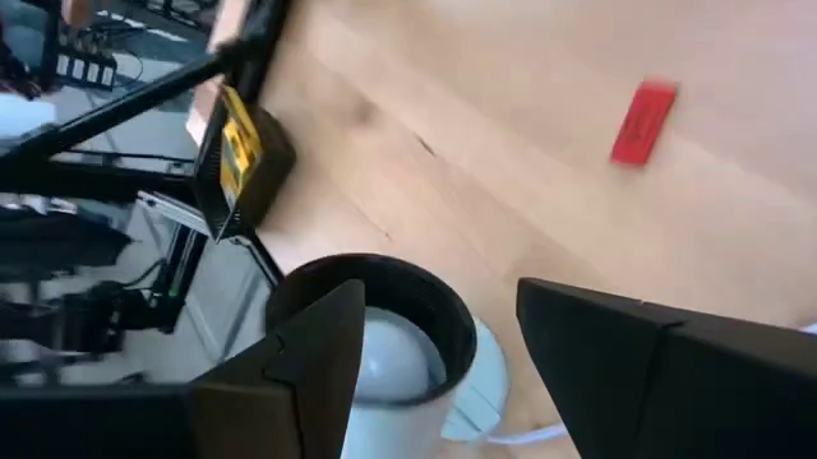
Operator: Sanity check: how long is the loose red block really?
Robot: around 5.2 cm
